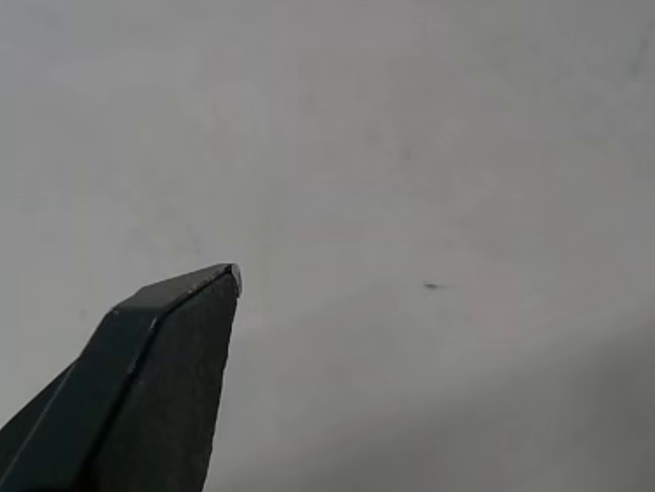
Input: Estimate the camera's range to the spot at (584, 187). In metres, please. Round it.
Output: The camera is 0.14 m from the spot at (584, 187).
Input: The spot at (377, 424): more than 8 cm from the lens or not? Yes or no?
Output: Yes
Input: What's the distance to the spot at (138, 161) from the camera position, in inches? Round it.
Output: Close to 6 in.
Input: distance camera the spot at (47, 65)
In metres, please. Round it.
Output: Its depth is about 0.18 m.
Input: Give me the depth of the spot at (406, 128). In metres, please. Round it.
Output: Around 0.15 m.
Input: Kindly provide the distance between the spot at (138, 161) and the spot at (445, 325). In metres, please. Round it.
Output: Roughly 0.08 m.
